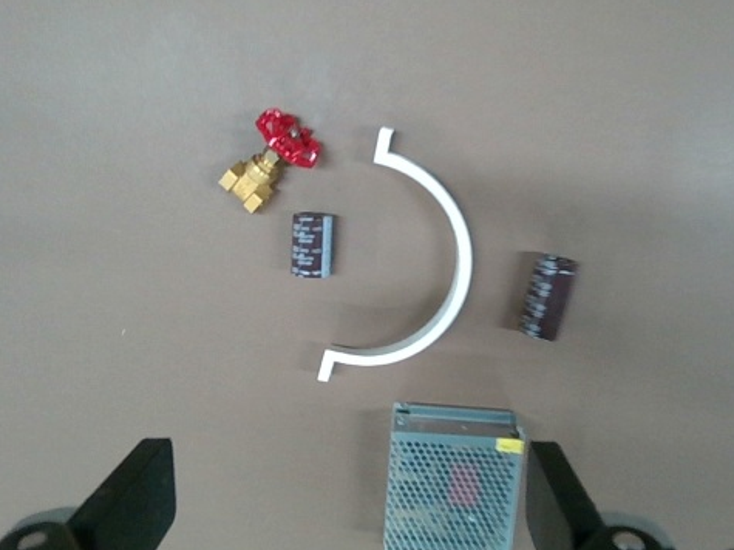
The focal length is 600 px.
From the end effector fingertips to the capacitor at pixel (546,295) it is 12.0 inches.
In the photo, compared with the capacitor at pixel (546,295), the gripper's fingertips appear lower.
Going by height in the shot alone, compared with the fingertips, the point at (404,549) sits lower.
